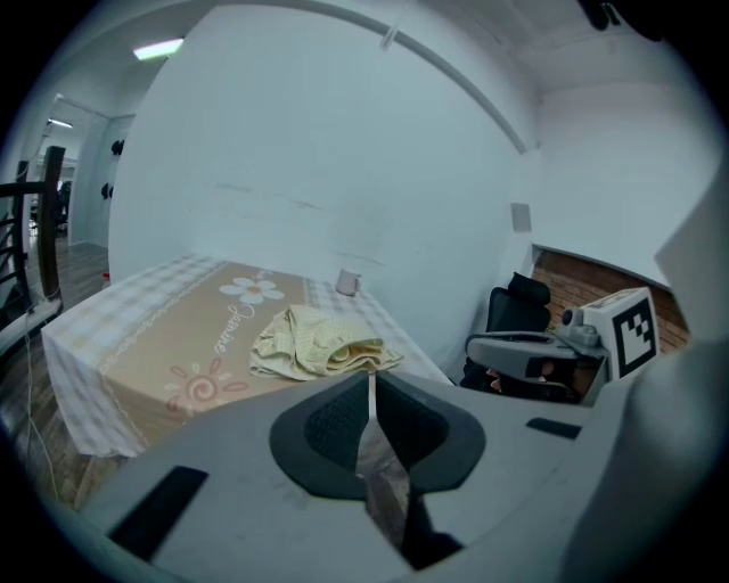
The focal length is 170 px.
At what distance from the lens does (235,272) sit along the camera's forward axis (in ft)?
1.641

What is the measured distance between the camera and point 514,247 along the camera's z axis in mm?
1075

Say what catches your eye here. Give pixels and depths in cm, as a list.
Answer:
- pants (319, 341): 26.4 cm

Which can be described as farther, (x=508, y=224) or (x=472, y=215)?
(x=508, y=224)

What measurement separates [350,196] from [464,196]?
66.2 centimetres

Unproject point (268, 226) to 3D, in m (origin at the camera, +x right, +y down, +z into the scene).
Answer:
(-0.381, -0.245, 0.588)

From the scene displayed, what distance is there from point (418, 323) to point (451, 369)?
0.748m

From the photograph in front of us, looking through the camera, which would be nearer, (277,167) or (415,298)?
(277,167)

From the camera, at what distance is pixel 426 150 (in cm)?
67.6

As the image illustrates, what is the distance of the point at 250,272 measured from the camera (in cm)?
54.4

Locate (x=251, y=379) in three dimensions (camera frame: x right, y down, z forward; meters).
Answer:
(-0.159, 0.125, 0.194)

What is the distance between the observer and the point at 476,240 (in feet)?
3.169

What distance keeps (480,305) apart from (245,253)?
4.967ft

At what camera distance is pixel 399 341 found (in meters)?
0.440

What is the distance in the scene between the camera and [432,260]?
2.929 ft

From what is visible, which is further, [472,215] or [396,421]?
[472,215]

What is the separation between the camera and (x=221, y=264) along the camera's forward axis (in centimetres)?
51.8
